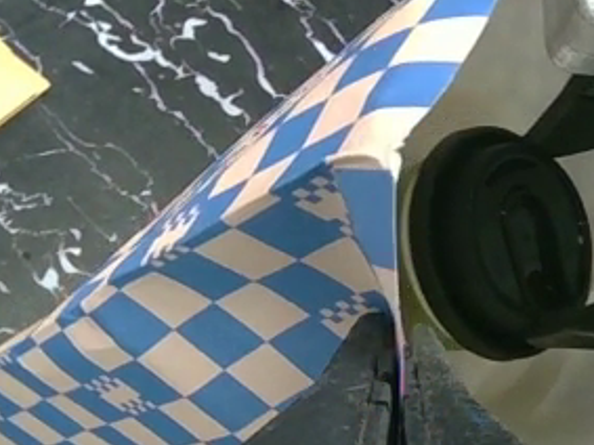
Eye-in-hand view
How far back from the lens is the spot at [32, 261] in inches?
16.4 in
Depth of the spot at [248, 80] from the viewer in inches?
19.0 in
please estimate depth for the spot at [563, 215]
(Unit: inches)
13.3 in
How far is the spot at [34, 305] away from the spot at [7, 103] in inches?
3.7 in
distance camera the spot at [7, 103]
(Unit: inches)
17.0 in
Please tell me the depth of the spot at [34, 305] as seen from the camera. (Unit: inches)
16.1 in
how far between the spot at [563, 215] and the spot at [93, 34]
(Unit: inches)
10.0 in
